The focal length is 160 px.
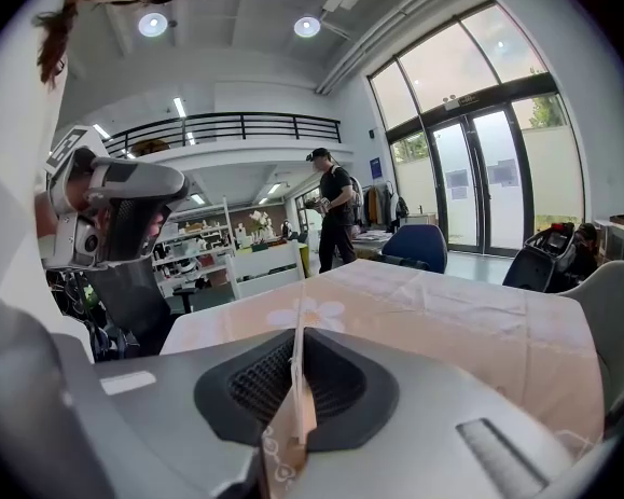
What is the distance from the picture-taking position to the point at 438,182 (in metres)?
2.57

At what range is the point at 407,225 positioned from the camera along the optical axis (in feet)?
3.37

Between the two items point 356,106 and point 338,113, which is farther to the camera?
point 338,113

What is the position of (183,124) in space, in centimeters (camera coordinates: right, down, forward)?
(-261.2, -260.5, 229.0)

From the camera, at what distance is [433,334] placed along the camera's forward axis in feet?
0.69

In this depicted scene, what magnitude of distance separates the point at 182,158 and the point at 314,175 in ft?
13.61

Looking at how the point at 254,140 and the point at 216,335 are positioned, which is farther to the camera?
the point at 254,140

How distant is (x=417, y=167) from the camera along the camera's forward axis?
287.3cm

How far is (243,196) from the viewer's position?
613.7cm

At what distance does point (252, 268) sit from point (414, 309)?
0.66 metres

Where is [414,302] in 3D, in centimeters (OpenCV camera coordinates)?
(21.9, 11.2, 30.9)

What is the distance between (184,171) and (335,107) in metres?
4.28

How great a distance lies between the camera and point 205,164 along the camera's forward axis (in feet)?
8.34

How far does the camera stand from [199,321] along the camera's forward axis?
35.1 centimetres

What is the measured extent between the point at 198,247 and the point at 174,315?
235.4 centimetres

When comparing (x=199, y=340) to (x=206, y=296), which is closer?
(x=199, y=340)

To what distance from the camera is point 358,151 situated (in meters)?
3.70
